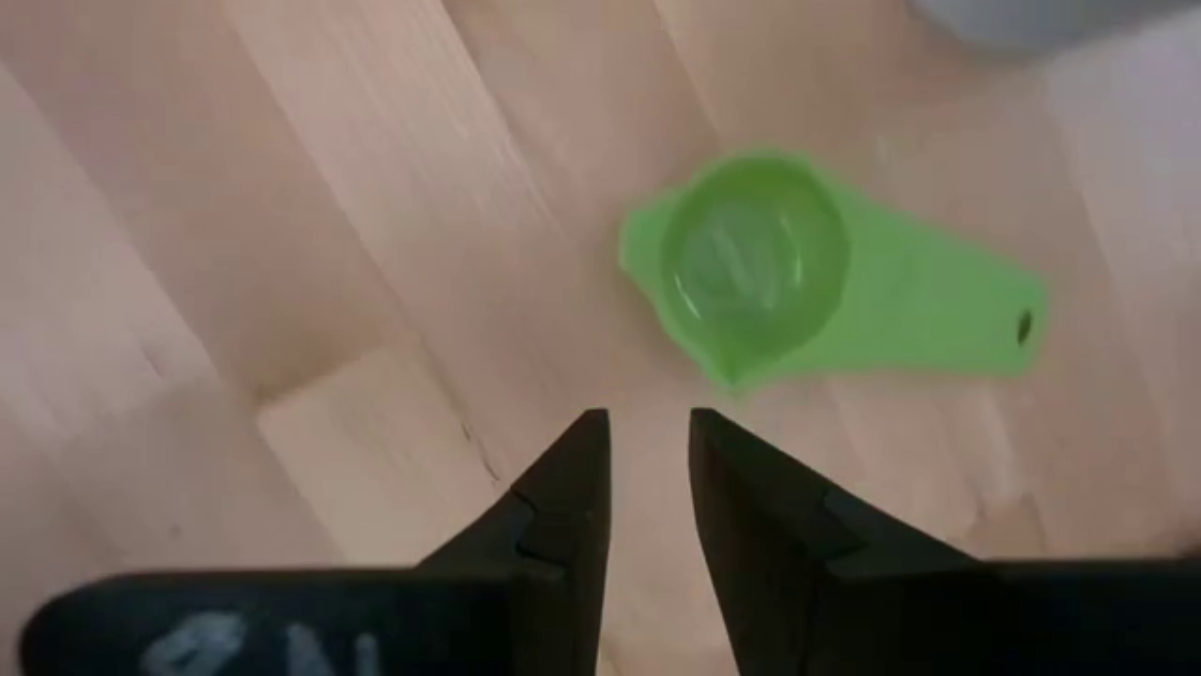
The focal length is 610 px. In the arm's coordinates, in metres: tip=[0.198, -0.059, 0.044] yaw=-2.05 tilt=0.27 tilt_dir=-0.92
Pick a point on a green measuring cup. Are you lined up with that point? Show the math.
Green measuring cup: pixel (762, 263)
Spot straight below the gripper: (616, 378)
Offset right in the picture ≈ 0.036 m
Offset up in the picture ≈ 0.031 m
Picture right, in the arm's axes = (cos(yaw), sin(yaw)) = (cos(-2.05), sin(-2.05)) = (-0.461, -0.887)
Picture up, in the arm's axes = (-sin(yaw), cos(yaw)) = (0.887, -0.461)
Move = offset right × picture right + offset up × picture up = 0.036 × (-0.461, -0.887) + 0.031 × (0.887, -0.461) = (0.011, -0.046) m
Goal = tip + move = (0.198, -0.059) + (0.011, -0.046) = (0.209, -0.105) m
Distance to move = √(0.011² + (-0.046)²) = 0.047 m
Lined up (within 0.02 m)? 0.047 ≥ 0.02, so no
